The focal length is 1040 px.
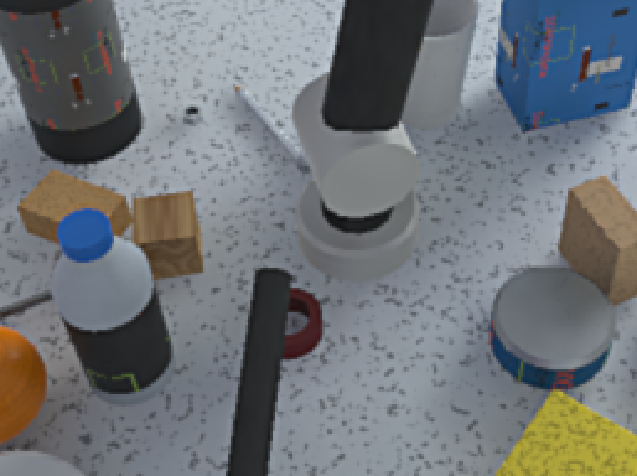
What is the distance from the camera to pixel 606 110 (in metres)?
0.859

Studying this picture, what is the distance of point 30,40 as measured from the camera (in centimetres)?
75.7

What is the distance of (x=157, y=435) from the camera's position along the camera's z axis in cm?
70.2

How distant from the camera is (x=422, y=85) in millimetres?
816

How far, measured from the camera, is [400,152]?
679 mm

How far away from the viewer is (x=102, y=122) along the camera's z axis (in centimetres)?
83.1

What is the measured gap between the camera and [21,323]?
764mm

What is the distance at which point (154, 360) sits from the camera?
69.5cm

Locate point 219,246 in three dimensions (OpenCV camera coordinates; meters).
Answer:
(-0.074, 0.006, 0.797)

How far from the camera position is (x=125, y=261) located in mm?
636
